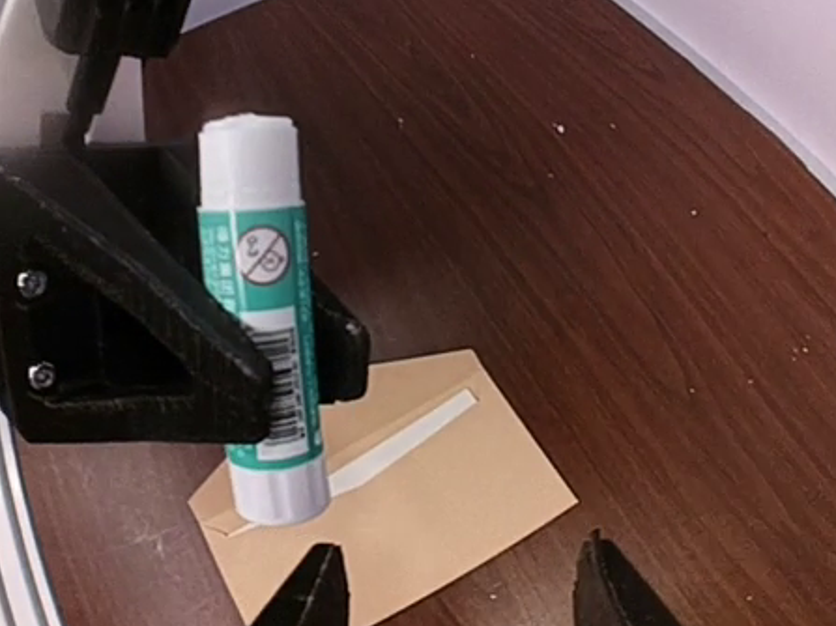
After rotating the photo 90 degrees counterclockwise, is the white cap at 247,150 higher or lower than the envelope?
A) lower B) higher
A
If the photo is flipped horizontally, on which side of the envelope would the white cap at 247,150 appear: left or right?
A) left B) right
B
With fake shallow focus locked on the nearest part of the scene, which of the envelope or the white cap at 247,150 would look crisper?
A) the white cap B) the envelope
A
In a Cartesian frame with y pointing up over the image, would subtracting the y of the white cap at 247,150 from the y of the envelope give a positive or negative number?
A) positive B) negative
B
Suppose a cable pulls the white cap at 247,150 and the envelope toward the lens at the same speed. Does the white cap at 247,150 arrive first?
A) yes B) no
A
